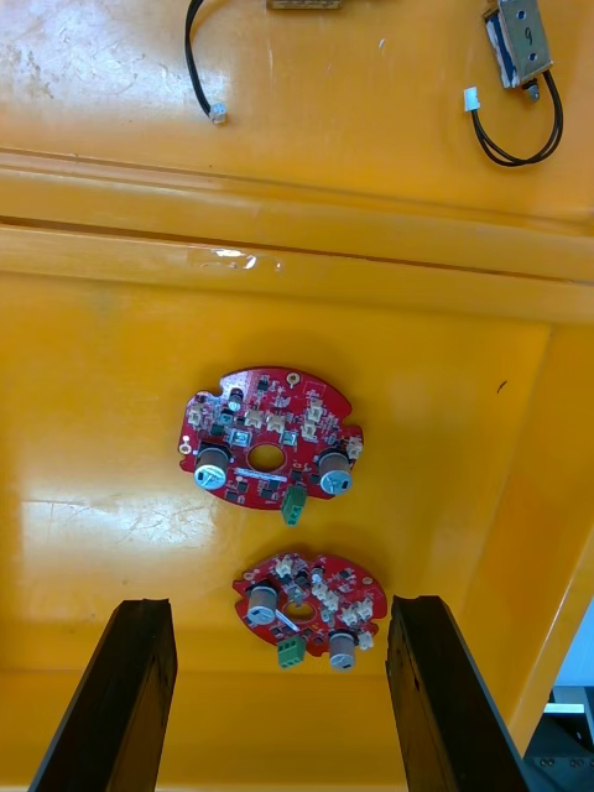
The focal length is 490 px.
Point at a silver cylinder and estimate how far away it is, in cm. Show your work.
Position in the image: (334, 474)
Edges: (331, 452), (337, 493)
Size in the image = sqrt((337 - 331)^2 + (493 - 452)^2) = 41 px
True size ≈ 2.1 cm
Distance = focal length * true size / size in the image = 490 * 2.1 / 41 = 25.1 cm
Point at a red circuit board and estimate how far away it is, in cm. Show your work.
Position in the image: (284, 408)
Edges: (180, 438), (361, 438)
Size in the image = 361 - 180 = 181 px
True size ≈ 9.3 cm
Distance = focal length * true size / size in the image = 490 * 9.3 / 181 = 25.2 cm
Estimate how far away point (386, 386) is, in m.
0.251
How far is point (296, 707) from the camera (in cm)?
31.1
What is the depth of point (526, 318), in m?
0.175
